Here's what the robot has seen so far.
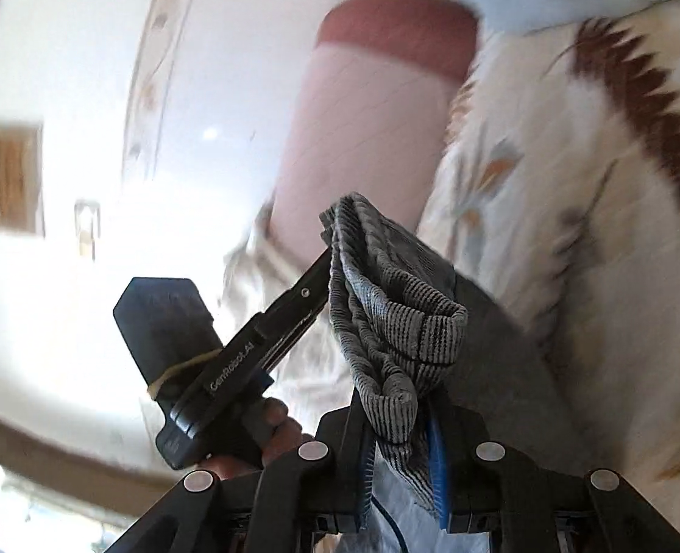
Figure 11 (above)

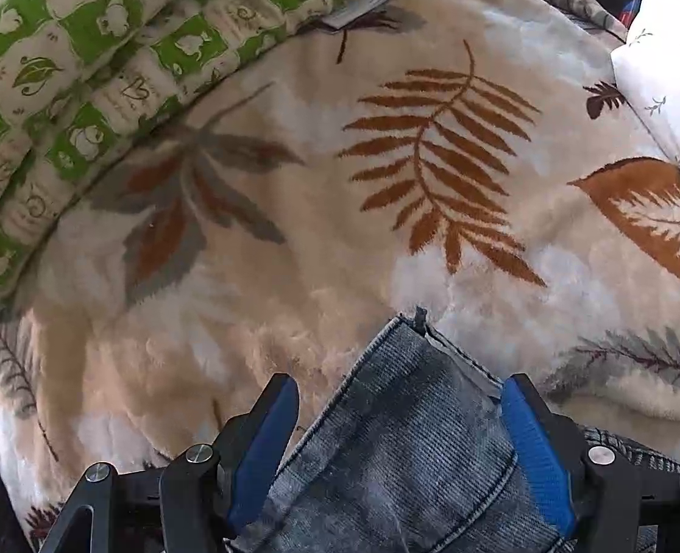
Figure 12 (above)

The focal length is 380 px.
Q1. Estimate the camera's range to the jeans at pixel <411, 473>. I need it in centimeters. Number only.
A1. 11.0

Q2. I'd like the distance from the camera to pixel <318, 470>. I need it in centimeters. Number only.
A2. 12.2

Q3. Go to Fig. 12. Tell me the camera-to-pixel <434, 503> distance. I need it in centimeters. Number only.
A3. 10.5

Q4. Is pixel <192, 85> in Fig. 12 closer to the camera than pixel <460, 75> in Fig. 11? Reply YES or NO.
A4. YES

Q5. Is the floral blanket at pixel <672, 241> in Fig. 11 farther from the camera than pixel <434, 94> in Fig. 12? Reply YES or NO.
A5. NO

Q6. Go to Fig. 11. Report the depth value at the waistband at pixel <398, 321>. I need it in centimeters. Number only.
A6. 10.5

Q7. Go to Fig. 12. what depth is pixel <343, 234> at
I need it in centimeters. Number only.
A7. 18.8

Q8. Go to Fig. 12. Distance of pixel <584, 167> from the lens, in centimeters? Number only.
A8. 19.5

